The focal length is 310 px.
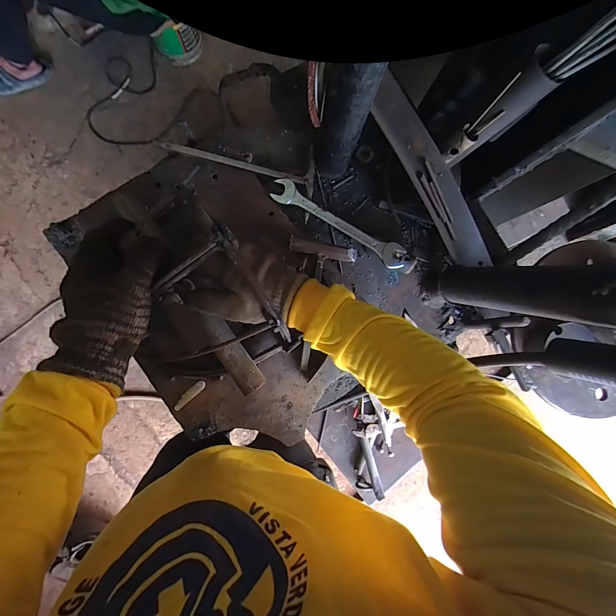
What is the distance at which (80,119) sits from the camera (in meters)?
1.25

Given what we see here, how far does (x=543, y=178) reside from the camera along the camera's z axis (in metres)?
0.53

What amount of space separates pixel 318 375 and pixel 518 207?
52.5cm

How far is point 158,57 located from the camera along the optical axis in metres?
1.30

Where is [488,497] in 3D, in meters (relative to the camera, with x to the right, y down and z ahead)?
(0.116, 0.121, 0.197)

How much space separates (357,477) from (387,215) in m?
0.59

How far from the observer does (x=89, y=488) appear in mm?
1149

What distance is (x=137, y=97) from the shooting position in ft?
4.23

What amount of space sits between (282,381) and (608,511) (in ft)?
1.04

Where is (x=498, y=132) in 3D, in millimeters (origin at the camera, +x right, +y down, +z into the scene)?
(250, -230, 404)

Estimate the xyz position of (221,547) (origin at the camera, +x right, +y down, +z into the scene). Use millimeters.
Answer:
(-66, 185, 237)

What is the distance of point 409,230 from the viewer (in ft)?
1.60

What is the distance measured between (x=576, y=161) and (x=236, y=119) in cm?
118.1

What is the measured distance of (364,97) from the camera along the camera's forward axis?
0.31 m

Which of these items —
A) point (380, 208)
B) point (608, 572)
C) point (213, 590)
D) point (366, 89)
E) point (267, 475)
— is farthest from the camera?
point (380, 208)

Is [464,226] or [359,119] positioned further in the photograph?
[464,226]

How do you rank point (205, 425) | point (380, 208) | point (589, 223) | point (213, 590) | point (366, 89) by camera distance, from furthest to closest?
point (589, 223) > point (380, 208) > point (205, 425) > point (366, 89) > point (213, 590)

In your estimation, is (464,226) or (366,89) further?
(464,226)

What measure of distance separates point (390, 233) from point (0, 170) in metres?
1.61

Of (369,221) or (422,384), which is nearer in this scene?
(422,384)

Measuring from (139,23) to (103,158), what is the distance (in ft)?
1.61

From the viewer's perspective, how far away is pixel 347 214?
468 mm

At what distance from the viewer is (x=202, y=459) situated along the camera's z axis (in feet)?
1.16
